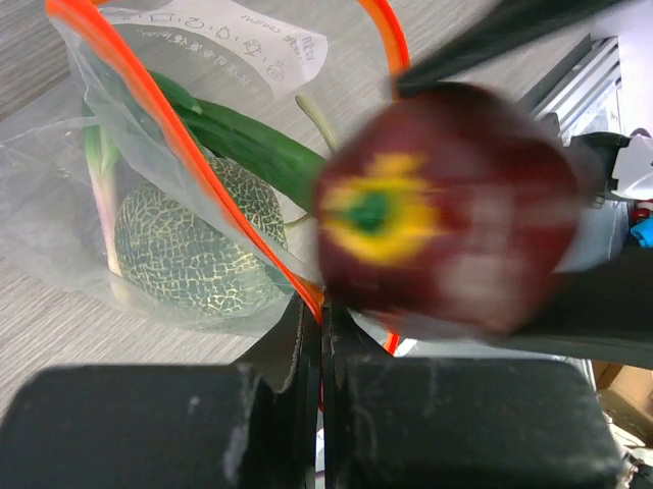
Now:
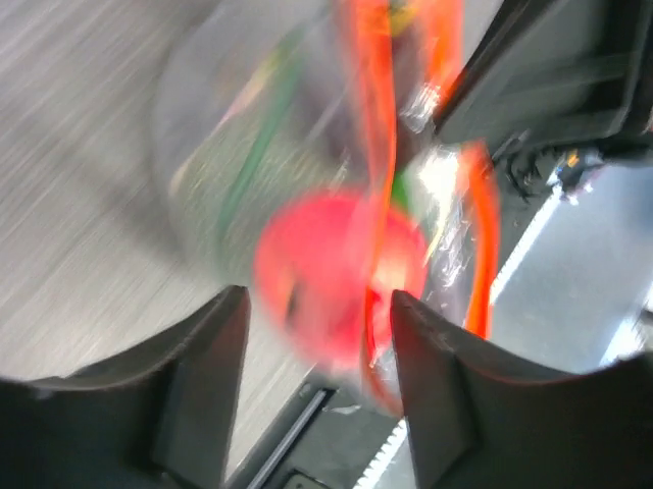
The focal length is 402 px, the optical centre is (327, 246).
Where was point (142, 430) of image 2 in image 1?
on the gripper
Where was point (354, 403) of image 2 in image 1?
hidden
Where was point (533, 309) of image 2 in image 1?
hidden
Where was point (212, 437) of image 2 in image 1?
on the gripper
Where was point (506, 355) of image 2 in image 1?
on the gripper
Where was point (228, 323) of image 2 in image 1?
on the gripper
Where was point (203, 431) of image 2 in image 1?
on the gripper
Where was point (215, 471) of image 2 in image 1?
on the gripper
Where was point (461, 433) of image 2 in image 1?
on the gripper
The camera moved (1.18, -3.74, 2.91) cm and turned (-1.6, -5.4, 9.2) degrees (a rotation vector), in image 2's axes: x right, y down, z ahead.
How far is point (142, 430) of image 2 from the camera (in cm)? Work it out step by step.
Same point in image 1: it moves with the camera, so can't triangulate
Depth ≈ 6.2 cm
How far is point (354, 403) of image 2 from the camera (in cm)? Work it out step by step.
Same point in image 1: hidden, so can't triangulate
Depth ≈ 41.8 cm
